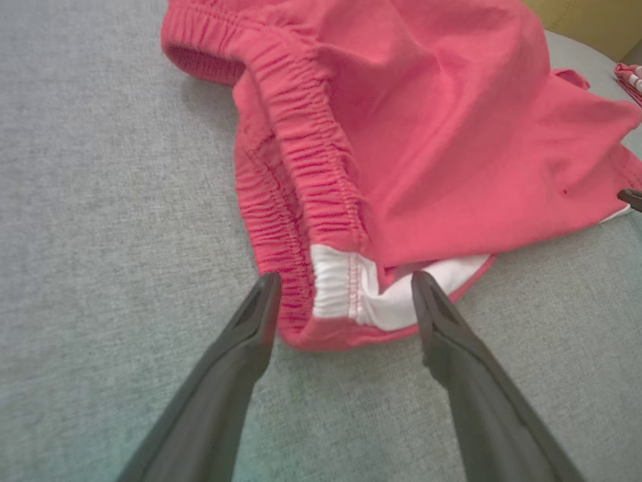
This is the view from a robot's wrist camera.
Distance from camera: which is greater, the point at x=209, y=377 or the point at x=367, y=176? I think the point at x=367, y=176.
Depth of the point at x=143, y=143 from the viewer? The point at x=143, y=143 sits about 14.0 cm away.
Distance from camera to the point at x=588, y=454 minus distance to the point at x=481, y=463: what is it? 7.2 cm farther.
How far is the point at x=497, y=304 beyond the point at x=261, y=231 as seen from the camera? About 2.4 cm.
Find the distance between the point at x=481, y=463 and the point at x=261, y=231. The distance is about 9.5 cm.
